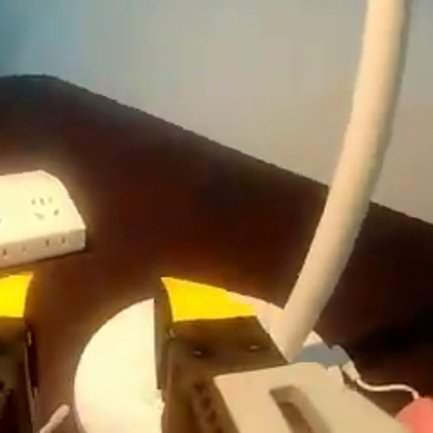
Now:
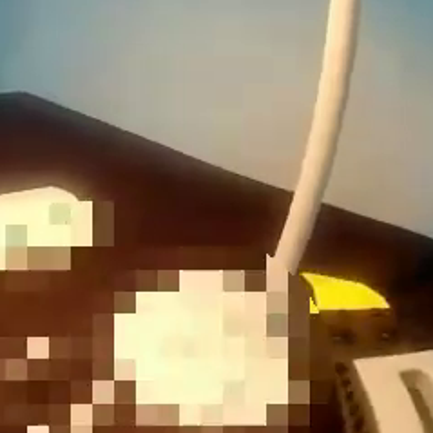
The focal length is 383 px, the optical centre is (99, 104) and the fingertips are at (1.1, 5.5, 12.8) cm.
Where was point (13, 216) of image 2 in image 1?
out of view
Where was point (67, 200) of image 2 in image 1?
[52, 185]
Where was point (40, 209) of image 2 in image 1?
[18, 194]
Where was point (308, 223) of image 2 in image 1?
[356, 230]
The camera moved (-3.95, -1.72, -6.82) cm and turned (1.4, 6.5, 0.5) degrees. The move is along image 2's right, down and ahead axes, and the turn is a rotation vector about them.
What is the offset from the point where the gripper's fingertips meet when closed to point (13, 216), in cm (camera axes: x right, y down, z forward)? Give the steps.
In image 1: out of view, so can't triangulate
Depth ≈ 32.1 cm
Right of the camera ≈ -7.6 cm
Down from the camera ≈ 9.9 cm
Offset = (right, down, depth) - fingertips = (-7.6, 9.9, 32.1) - (1.1, 5.5, 12.8) = (-8.7, 4.4, 19.3) cm
Between the fingers? no
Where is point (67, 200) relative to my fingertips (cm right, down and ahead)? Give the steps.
In image 1: (52, 185)
Lens distortion: small
With the camera's turn undone = (52, 185) rotated by (-1.4, -6.5, -0.5) degrees = (7, 197)
Disparity in x = 7 - 67 = -60 px
Pixels from centre = 7 - 99 = -92 px
Depth = (focal length × move right - pixels from centre × move ahead) / disparity = (383 × (-3.95) - (-92) × (-6.82)) / (-60) = (-1512.85 - 627.44) / (-60) = -2140.29 / (-60) = 35.7 cm
Right of the camera ≈ -3.0 cm
Down from the camera ≈ 9.2 cm
Offset = (right, down, depth) - fingertips = (-3.0, 9.2, 35.7) - (1.1, 5.5, 12.8) = (-4.1, 3.7, 22.9) cm
Between the fingers? no
